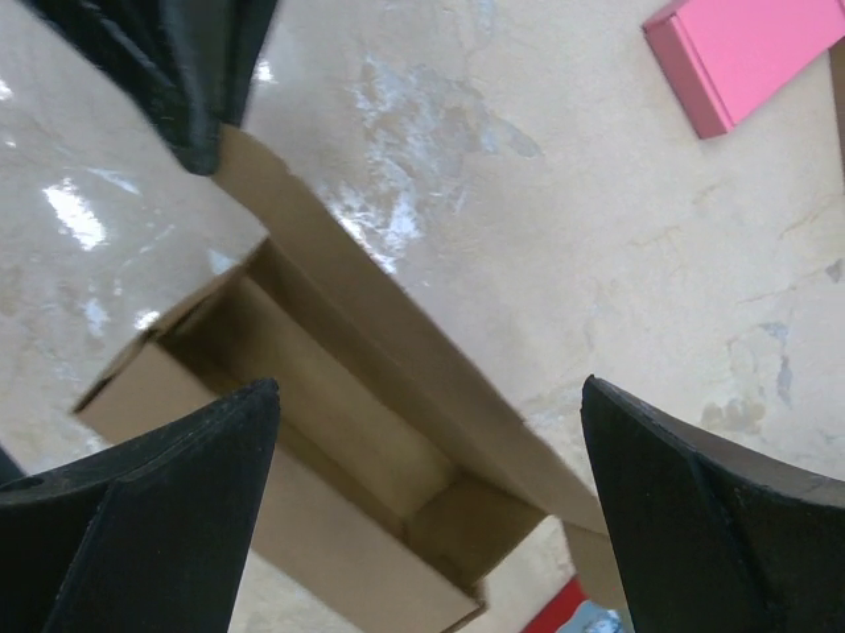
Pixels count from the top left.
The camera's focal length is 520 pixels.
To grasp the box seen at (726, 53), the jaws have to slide right.
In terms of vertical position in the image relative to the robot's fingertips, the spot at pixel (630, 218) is further up.
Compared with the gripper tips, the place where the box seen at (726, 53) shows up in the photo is higher.
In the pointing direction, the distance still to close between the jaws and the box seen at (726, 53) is 25.7 cm.
